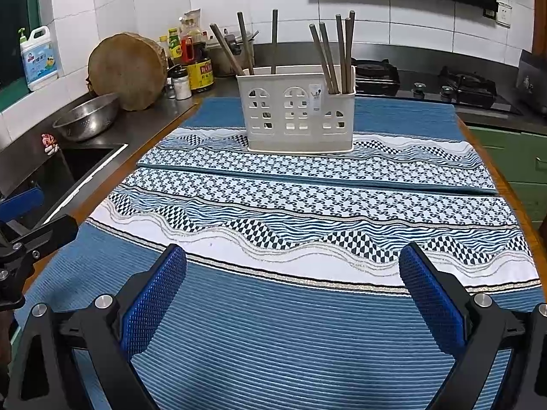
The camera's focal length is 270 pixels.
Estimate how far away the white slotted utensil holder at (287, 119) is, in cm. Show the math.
True size: about 18.6 cm
Opposite edges: (243, 111), (354, 108)
Size in pixels = sqrt((354 - 243)^2 + (111 - 108)^2) = 111 px
Depth = focal length * true size / size in pixels = 270 * 18.6 / 111 = 45.2 cm
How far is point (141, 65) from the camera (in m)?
0.754
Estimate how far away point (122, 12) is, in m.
0.762
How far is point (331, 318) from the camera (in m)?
0.223
